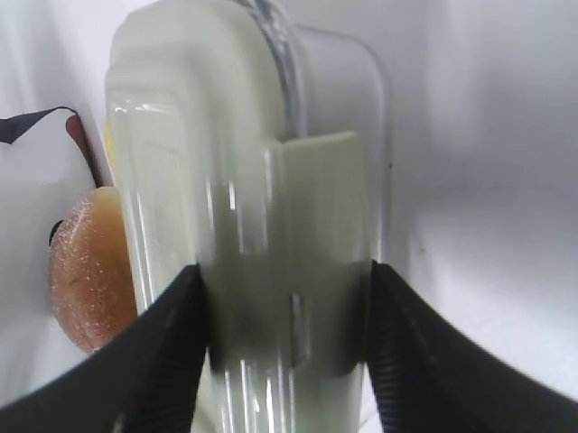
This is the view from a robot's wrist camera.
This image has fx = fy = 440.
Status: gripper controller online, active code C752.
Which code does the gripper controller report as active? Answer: The active code is C752.
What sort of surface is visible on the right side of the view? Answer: It is a plain, smooth, pale grey surface.
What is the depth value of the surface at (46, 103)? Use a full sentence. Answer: The surface at (46, 103) has a depth from the camera of 14.5 inches.
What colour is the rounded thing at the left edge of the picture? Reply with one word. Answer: Brown
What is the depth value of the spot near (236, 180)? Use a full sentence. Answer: The z-distance from the camera to the spot near (236, 180) is 3.7 inches.
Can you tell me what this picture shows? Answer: A close-up of pale greenish-white gripper parts with dark tips fills the middle of the view, with a shiny brown rounded object to the left and a plain light grey surface to the right.
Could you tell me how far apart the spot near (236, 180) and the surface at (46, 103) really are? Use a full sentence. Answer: The surface at (46, 103) lies at a distance from the spot near (236, 180) of about 13.5 inches.
